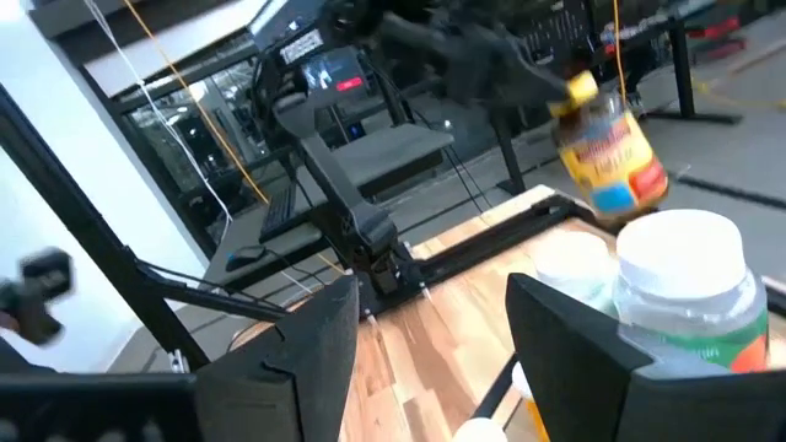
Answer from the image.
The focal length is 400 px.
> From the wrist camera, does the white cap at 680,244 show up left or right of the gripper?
right
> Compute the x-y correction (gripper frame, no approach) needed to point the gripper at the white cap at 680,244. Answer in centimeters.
right: 12.1, down: 2.0
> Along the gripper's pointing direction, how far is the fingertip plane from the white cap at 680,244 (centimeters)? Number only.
7.4
